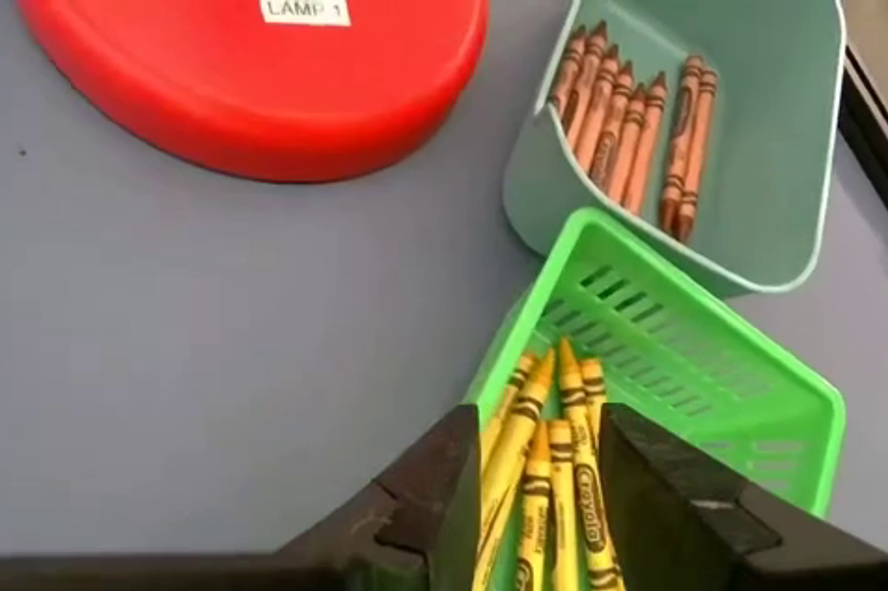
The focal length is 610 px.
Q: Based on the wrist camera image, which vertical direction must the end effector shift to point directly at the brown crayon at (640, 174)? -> up
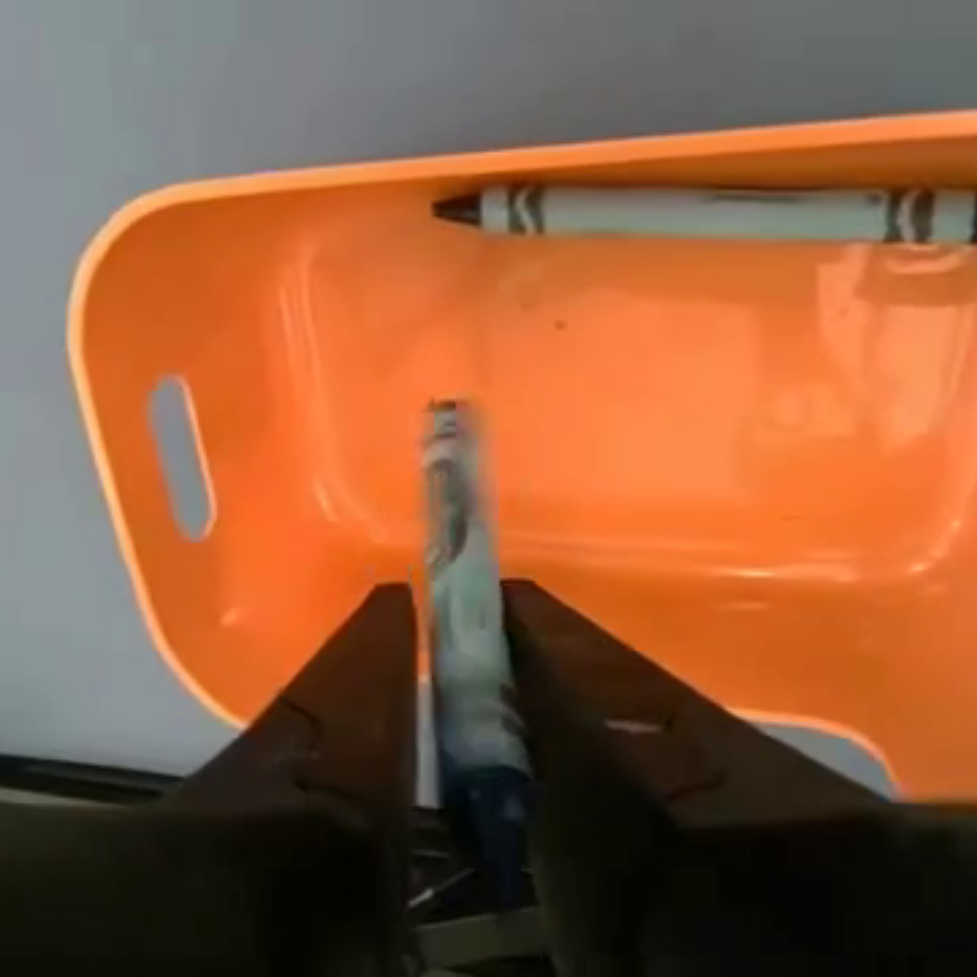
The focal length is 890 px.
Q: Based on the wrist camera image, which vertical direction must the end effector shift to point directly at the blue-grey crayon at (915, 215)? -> up
